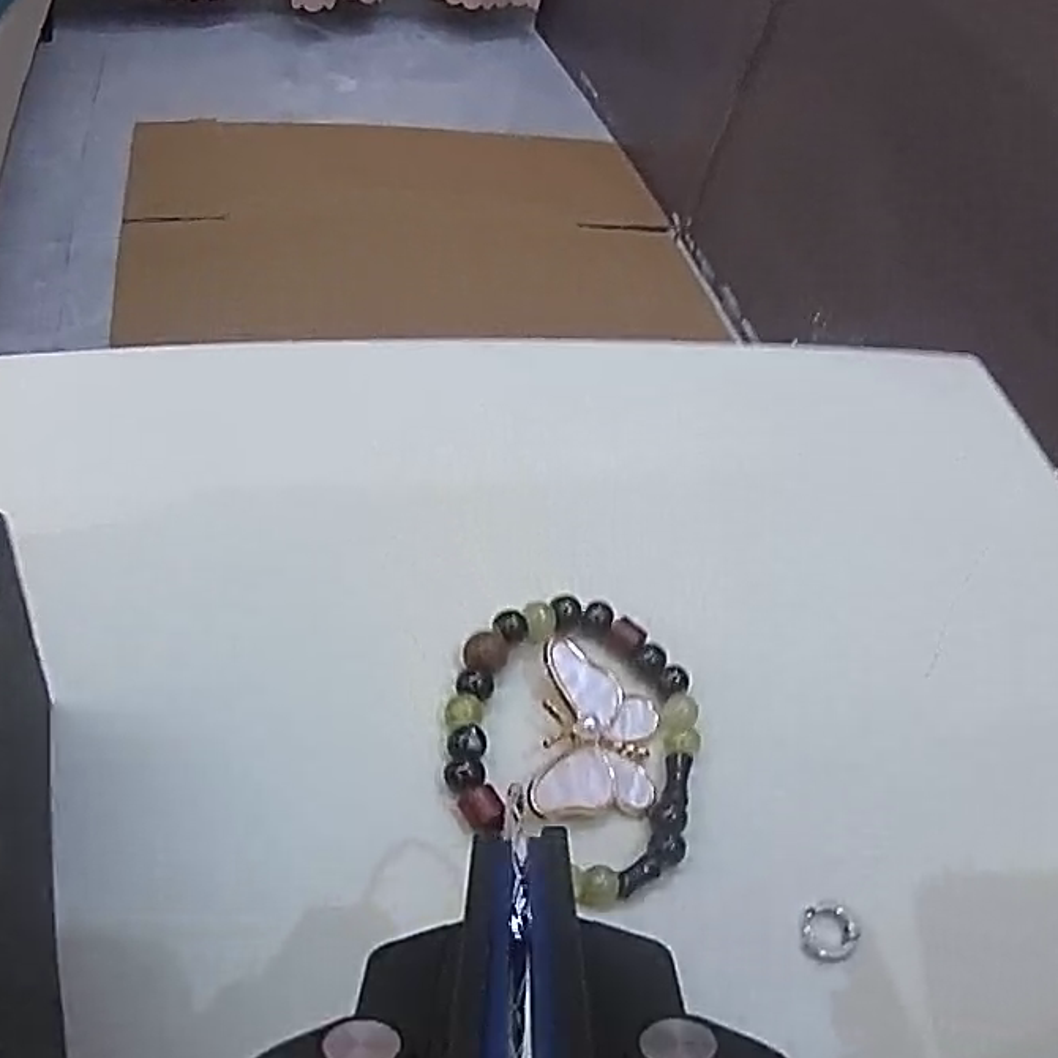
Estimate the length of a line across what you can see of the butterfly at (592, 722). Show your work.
Actual span ≈ 3.5 cm
Edges: (590, 815), (594, 658)
Apparent span = √((594 - 590)² + (815 - 658)²) = 157 px
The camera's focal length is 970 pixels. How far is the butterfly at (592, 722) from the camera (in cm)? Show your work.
Depth = focal length · actual span / apparent span = 970 · 3.5 / 157 = 21.6 cm
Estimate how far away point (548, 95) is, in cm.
137.3
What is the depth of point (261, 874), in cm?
17.6
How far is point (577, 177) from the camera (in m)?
1.229
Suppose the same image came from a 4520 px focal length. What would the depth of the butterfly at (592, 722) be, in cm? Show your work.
Depth = focal length · actual span / apparent span = 4520 · 3.5 / 157 = 100.8 cm
